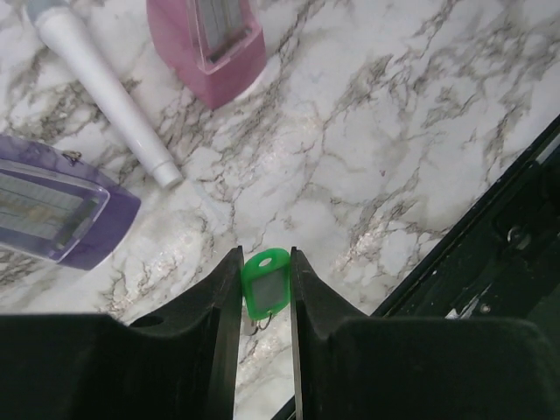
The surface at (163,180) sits 0.36 metres from the camera.
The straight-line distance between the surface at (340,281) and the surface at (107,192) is 0.26 metres.
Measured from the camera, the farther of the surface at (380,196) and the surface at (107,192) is the surface at (380,196).
